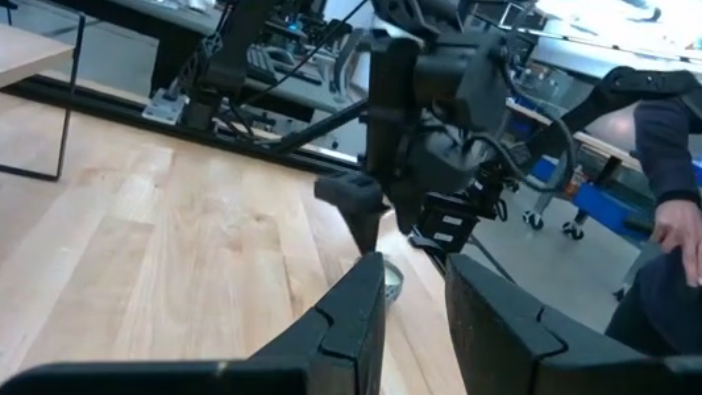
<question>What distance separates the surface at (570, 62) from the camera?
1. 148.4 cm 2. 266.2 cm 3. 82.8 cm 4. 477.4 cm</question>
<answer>4</answer>
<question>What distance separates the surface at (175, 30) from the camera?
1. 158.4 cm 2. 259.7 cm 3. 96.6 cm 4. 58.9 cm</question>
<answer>3</answer>
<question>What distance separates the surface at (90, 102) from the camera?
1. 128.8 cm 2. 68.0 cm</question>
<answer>2</answer>
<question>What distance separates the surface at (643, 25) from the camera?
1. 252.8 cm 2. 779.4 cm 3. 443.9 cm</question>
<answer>3</answer>
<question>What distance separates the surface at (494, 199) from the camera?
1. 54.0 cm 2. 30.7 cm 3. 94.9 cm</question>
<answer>3</answer>
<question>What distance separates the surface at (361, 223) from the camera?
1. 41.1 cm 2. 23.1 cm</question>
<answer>1</answer>
